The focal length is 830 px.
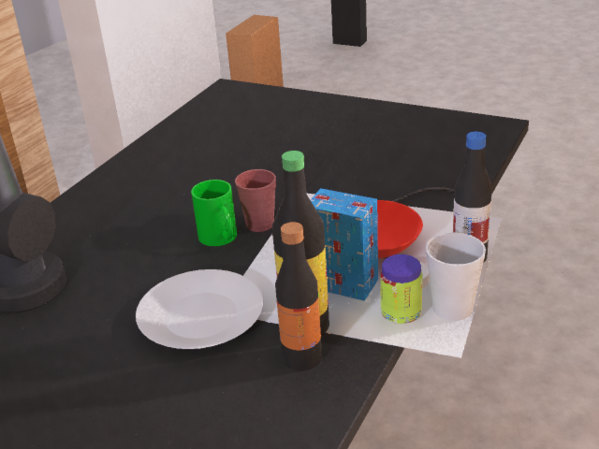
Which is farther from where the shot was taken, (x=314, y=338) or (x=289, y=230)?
(x=314, y=338)

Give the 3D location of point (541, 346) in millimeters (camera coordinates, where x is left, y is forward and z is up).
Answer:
(-677, 2327, -342)

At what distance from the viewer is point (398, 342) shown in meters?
1.255

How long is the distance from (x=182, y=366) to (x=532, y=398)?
1229mm

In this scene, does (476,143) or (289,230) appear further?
(476,143)

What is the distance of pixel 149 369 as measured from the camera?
1.240m

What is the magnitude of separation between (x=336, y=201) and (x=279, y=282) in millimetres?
212

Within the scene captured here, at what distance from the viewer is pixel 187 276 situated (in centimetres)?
140.4

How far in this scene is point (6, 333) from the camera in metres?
1.333

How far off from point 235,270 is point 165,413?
34.7 cm

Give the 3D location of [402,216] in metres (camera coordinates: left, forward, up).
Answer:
(-0.187, 1.502, 0.014)

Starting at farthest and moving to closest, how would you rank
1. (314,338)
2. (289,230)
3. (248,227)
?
(248,227) → (314,338) → (289,230)

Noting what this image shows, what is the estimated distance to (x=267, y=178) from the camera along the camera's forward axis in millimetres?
1542

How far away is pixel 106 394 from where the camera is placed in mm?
1200

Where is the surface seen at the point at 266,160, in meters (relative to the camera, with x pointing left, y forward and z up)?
(0.072, 1.783, 0.138)

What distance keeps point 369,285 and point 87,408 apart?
1.578 ft

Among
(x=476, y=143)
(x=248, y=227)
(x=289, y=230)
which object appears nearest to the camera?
(x=289, y=230)

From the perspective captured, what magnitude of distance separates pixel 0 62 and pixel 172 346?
1808 mm

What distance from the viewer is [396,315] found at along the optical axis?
1.278m

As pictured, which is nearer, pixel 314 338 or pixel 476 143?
pixel 314 338

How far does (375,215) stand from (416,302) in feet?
0.500

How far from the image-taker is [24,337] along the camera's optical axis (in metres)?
1.322

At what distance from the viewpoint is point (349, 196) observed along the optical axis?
1.316 metres
